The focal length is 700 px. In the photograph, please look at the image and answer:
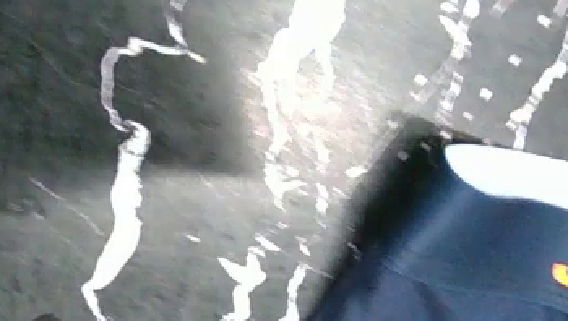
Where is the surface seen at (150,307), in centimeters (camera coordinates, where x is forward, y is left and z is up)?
(19.2, 3.8, -4.1)

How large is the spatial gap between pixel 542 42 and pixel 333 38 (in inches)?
2.22

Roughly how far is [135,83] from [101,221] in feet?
0.12

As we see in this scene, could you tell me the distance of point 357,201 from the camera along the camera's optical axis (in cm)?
19.5

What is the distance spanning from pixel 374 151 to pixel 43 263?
92mm

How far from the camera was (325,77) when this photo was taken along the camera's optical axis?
0.18 metres

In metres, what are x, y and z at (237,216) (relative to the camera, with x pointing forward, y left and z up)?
(0.187, 0.013, -0.015)

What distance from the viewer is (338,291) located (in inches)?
8.15

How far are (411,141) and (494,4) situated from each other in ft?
0.13

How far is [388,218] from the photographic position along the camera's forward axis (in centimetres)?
20.1

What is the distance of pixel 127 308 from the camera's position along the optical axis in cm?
19.0

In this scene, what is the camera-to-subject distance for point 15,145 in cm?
16.2

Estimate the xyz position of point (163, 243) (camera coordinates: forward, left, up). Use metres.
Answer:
(0.184, 0.032, -0.022)

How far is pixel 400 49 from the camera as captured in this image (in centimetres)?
17.9

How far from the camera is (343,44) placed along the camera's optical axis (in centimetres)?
17.5

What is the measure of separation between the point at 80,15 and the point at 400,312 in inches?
4.83

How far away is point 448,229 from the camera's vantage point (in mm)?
192

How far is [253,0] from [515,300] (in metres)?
0.12
